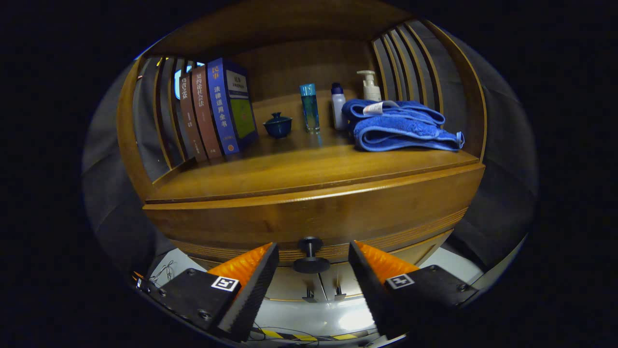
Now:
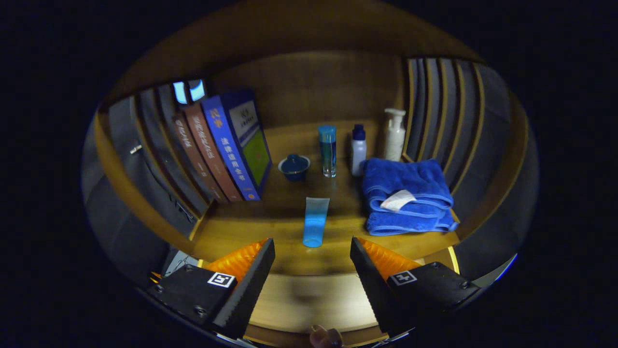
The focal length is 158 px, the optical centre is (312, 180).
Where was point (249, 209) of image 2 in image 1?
[226, 160]
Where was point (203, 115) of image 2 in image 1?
[205, 72]
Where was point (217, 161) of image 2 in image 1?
[205, 109]
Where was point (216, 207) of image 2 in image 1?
[193, 164]
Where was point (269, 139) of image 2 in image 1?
[255, 111]
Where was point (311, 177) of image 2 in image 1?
[295, 134]
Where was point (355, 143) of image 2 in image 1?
[334, 96]
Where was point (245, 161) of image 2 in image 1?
[231, 112]
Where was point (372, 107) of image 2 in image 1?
[347, 78]
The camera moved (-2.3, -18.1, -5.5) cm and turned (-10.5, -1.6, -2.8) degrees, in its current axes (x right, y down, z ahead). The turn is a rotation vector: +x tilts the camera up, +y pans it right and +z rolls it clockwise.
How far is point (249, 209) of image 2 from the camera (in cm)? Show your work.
Match in image 1: (226, 160)
Lens distortion: too large to triangulate
Depth ≈ 32.3 cm
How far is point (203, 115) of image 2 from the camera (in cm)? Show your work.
Match in image 1: (205, 72)
Lens distortion: too large to triangulate
Depth ≈ 19.8 cm
